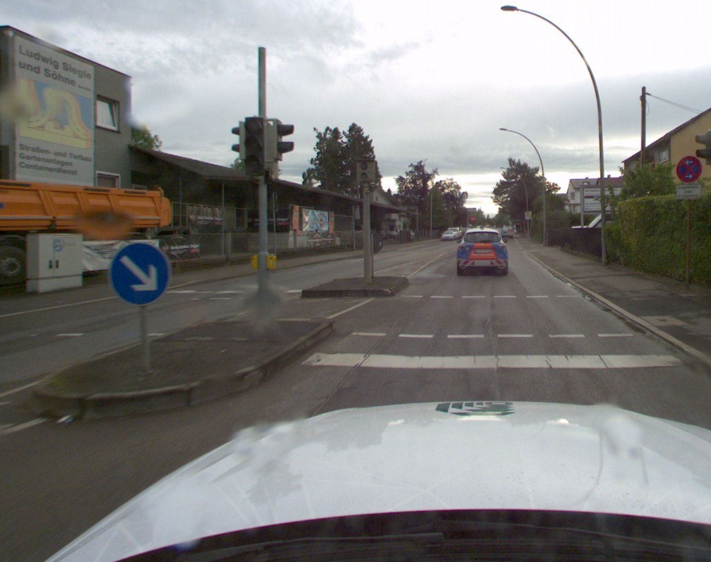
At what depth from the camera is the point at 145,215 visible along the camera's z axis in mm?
18157

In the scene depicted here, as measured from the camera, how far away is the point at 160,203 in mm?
18565

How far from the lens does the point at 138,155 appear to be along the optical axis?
23834mm

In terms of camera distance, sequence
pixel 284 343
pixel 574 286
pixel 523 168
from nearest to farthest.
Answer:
pixel 284 343 < pixel 574 286 < pixel 523 168

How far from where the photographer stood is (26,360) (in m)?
7.03

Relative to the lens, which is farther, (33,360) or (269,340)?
(33,360)

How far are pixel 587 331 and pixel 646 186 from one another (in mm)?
11453

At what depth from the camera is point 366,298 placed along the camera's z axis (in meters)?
10.9

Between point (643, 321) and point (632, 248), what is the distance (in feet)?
24.6

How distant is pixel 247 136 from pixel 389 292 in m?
4.76

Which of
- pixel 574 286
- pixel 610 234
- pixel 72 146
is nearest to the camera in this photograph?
pixel 574 286

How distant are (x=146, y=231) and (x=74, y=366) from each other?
12775 millimetres

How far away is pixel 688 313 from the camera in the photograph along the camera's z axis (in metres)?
6.79

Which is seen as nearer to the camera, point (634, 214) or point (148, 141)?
point (634, 214)

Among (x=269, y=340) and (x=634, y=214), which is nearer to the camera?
(x=269, y=340)

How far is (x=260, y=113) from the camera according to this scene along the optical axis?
7444 mm

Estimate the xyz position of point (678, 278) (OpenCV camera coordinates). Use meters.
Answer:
(7.58, 0.03, 9.78)

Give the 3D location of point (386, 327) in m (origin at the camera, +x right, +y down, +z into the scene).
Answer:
(0.54, 0.71, 7.54)

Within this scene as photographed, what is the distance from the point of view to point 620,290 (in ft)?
31.8

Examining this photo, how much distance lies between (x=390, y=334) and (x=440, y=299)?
3.60 meters

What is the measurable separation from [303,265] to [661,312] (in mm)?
17179

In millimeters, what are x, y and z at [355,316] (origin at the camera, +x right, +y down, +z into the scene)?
(73, 607, 8667)

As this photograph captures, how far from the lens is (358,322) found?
8.09m
